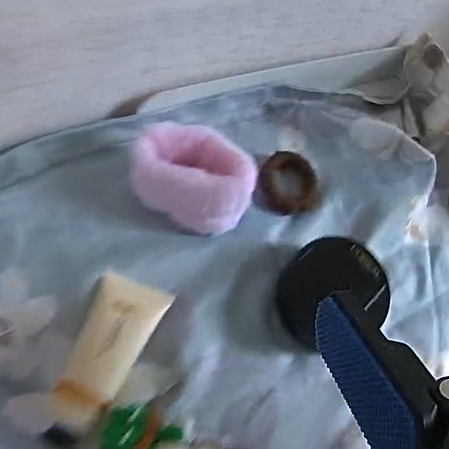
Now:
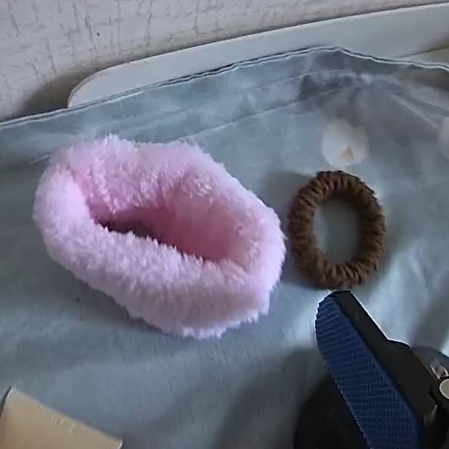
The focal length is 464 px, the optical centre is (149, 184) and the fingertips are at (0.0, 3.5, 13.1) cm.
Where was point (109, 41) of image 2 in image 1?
[160, 78]
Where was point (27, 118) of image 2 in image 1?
[113, 120]
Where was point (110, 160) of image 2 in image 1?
[168, 132]
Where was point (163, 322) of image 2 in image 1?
[196, 220]
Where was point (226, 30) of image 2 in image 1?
[221, 73]
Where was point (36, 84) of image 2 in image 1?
[120, 99]
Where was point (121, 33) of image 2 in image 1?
[167, 74]
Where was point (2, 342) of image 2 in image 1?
[98, 245]
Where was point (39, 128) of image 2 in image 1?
[119, 126]
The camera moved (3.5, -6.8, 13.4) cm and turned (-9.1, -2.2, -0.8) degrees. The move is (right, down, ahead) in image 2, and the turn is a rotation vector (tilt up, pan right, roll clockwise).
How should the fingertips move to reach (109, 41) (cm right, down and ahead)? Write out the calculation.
Same point in image 1: (160, 78)
Lens distortion: small
With the camera's turn undone = (160, 78) rotated by (9.1, 2.2, 0.8) degrees = (181, -3)
Disparity in x = 181 − 109 = 72 px
Pixels from centre = 181 − 149 = 32 px
Depth = (focal length × move right − pixels from centre × move ahead) ÷ disparity = (464 × 3.5 − 32 × 13.4) ÷ 72 = (1624 − 428.8) ÷ 72 = 1195.2 ÷ 72 = 16.6 cm
Right of the camera ≈ -1.5 cm
Down from the camera ≈ -5.3 cm
Offset = (right, down, depth) − fingertips = (-1.5, -5.3, 16.6) − (0.0, 3.5, 13.1) = (-1.5, -8.8, 3.5) cm
Between the fingers? no
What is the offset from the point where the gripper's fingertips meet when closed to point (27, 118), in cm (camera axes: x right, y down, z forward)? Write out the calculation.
Same point in image 1: (113, 120)
Lens distortion: small
With the camera's turn undone = (113, 120) rotated by (9.1, 2.2, 0.8) degrees = (131, 42)
Disparity in x = 131 − 27 = 104 px
Pixels from centre = 131 − 149 = -18 px
Depth = (focal length × move right − pixels from centre × move ahead) ÷ disparity = (464 × 3.5 − (-18) × 13.4) ÷ 104 = (1624 − (-241.2)) ÷ 104 = 1865.2 ÷ 104 = 17.9 cm
Right of the camera = (x − centre x) × depth ÷ focal length = (27 − 149) × 17.9 ÷ 464 = -4.7 cm
Down from the camera = (y − centre y) × depth ÷ focal length = (118 − 184) × 17.9 ÷ 464 = -2.5 cm
Offset = (right, down, depth) − fingertips = (-4.7, -2.5, 17.9) − (0.0, 3.5, 13.1) = (-4.7, -6.0, 4.8) cm
Between the fingers? no
